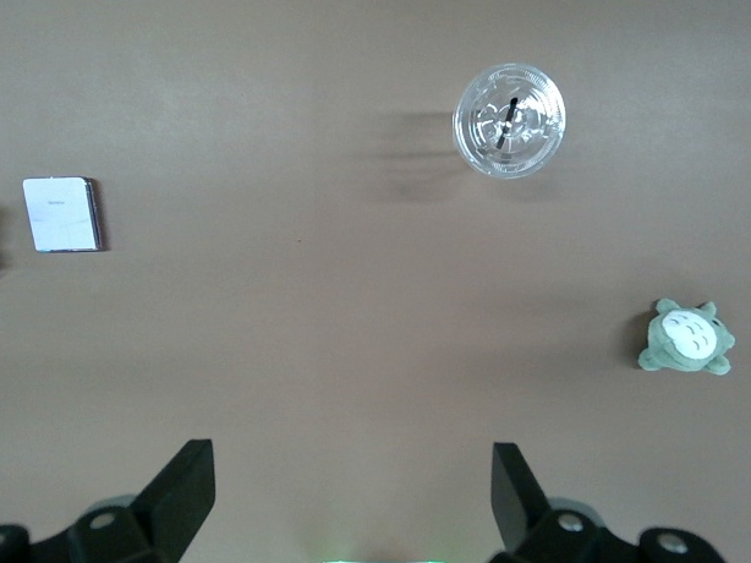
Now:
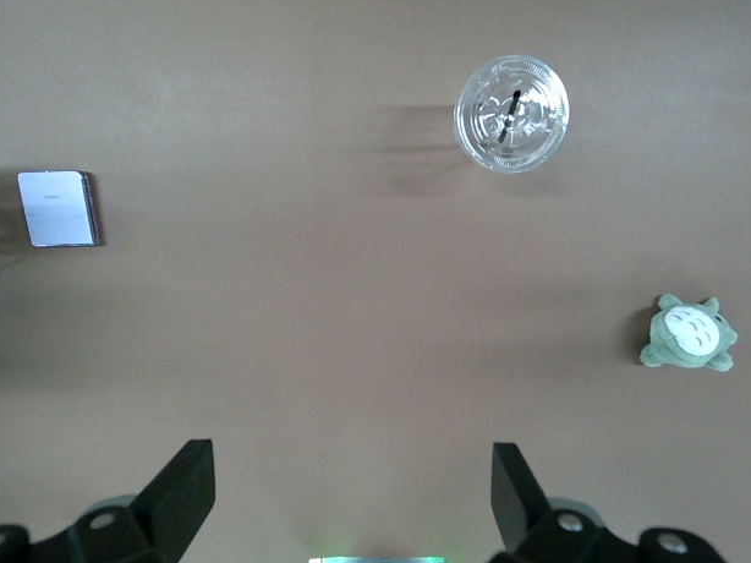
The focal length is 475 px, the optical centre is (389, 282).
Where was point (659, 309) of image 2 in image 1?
[657, 313]
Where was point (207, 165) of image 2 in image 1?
[209, 171]
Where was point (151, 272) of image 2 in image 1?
[153, 277]
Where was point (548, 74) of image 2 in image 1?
[545, 81]
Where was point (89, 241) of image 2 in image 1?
[93, 246]
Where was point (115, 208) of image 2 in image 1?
[118, 214]
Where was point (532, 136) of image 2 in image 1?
[530, 142]
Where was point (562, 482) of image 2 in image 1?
[561, 483]
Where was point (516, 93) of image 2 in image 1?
[514, 100]
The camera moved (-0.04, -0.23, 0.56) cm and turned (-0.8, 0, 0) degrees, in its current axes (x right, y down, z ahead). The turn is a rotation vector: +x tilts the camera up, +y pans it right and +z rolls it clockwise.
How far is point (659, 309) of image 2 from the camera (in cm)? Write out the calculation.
In image 1: (657, 313)
Lens distortion: small
With the camera's turn undone = (657, 313) rotated by (0.8, 0, 0) degrees = (657, 306)
Parallax in y = 306 - 309 = -3 px, too small to triangulate
Estimated depth ≈ 59.8 cm
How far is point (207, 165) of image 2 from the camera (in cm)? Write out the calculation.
In image 1: (209, 171)
Lens distortion: small
With the camera's turn undone = (209, 171) rotated by (0.8, 0, 0) degrees = (208, 164)
Parallax in x = 208 - 207 = 1 px, too small to triangulate
Estimated depth ≈ 54.9 cm
